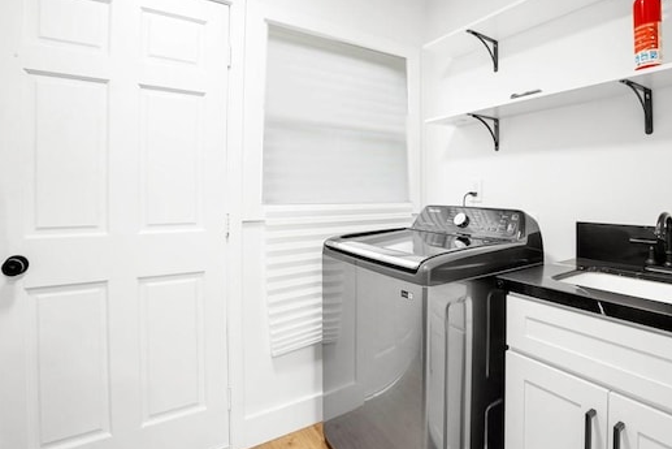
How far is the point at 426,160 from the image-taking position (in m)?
2.46

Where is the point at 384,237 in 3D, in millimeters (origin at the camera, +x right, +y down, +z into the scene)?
(239, 61, 1844)

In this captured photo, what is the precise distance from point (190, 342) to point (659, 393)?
173 cm

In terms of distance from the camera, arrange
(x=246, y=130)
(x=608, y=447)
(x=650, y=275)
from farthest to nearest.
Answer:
1. (x=246, y=130)
2. (x=650, y=275)
3. (x=608, y=447)

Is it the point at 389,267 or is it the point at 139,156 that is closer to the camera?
the point at 389,267

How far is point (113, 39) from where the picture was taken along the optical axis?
1585mm

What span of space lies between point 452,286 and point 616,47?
124cm

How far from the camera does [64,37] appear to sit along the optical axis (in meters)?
1.52

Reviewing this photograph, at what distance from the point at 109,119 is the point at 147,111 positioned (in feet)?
0.47

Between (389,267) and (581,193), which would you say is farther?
(581,193)

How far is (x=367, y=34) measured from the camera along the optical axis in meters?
2.17

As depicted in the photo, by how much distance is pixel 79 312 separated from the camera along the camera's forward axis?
5.27 ft

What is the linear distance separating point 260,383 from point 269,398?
11 cm

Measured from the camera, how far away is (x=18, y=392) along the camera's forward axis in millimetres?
1533

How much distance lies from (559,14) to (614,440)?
171 centimetres

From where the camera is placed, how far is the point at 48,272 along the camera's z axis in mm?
1545

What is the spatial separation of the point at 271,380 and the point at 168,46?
1.65m

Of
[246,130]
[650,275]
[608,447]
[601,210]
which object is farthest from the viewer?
[246,130]

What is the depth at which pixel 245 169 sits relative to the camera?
186 centimetres

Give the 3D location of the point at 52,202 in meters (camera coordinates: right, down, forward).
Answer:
(-1.08, -0.09, 1.54)

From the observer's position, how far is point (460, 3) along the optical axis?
217 cm

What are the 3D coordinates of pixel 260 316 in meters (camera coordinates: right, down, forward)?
(-0.37, 0.46, 1.95)

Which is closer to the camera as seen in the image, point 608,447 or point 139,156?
point 608,447
